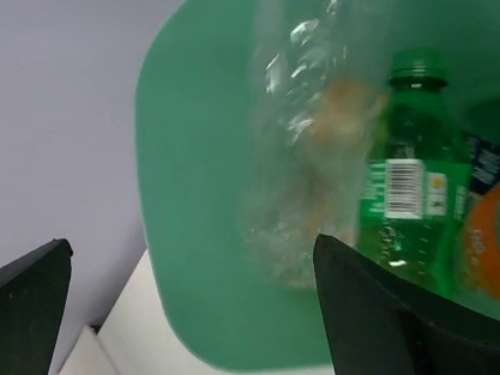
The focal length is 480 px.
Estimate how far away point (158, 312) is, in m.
0.604
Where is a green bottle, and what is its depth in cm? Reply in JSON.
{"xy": [417, 176], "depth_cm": 24.0}
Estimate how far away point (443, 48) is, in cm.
31.2
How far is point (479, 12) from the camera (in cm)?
26.8
